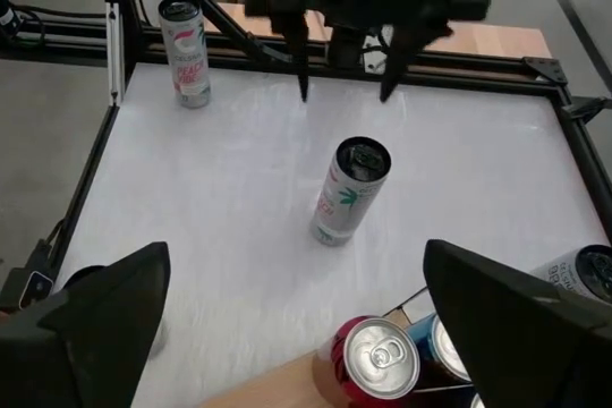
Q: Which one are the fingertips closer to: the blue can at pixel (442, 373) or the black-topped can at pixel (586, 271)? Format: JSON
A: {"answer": "blue can"}
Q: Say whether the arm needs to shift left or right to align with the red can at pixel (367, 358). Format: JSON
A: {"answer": "right"}
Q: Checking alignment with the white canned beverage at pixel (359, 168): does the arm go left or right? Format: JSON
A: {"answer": "right"}
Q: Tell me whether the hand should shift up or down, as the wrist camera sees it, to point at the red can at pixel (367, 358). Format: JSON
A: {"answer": "down"}
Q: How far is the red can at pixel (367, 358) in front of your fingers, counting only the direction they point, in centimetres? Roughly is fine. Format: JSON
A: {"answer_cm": 11}
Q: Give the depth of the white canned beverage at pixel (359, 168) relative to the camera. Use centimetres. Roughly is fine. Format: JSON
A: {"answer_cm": 36}
